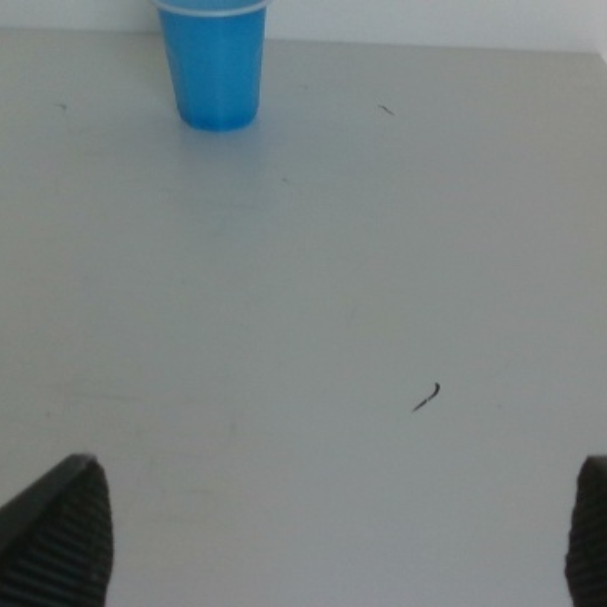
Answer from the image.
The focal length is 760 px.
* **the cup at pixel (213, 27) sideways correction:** left: 5.8 cm
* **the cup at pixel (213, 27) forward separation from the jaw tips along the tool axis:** 34.9 cm
